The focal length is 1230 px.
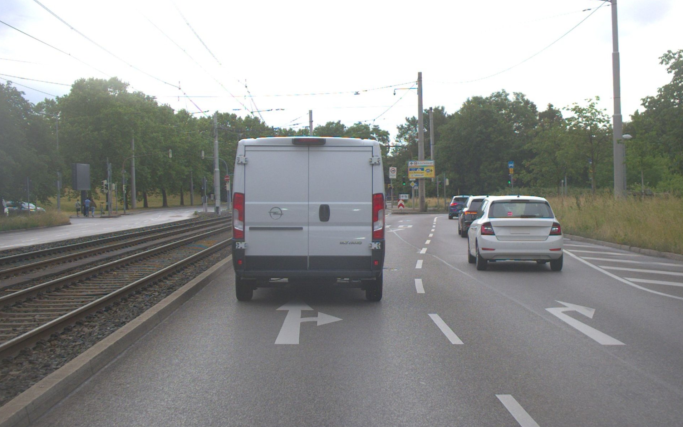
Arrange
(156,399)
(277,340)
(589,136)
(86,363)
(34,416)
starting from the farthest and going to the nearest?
(589,136), (277,340), (86,363), (156,399), (34,416)

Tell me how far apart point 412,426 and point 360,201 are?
7573mm

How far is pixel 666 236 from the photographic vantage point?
3050cm

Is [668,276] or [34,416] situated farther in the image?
[668,276]

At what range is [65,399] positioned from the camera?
863 centimetres

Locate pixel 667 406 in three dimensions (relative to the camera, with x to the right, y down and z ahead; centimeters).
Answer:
(238, 140, 898)

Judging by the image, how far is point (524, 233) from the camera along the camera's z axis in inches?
889

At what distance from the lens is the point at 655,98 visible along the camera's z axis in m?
46.8

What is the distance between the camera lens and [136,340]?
38.7 feet

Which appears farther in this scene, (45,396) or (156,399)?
(156,399)

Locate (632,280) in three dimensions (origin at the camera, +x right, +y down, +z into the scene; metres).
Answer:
(5.00, 1.15, 21.09)

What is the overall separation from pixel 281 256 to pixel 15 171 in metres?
61.8

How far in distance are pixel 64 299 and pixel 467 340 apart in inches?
313

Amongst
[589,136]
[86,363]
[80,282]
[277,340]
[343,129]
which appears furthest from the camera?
[589,136]

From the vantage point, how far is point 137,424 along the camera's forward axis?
796cm

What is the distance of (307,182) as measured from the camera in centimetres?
1542

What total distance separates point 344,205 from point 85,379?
6.53 m

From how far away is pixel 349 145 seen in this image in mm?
15455

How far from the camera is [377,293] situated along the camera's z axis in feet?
53.0

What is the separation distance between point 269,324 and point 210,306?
1.48 m

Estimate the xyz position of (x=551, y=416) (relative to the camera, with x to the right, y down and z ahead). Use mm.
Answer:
(1436, 1378, 8389)

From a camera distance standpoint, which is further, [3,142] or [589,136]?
[3,142]

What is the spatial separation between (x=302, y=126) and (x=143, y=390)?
21.7 ft
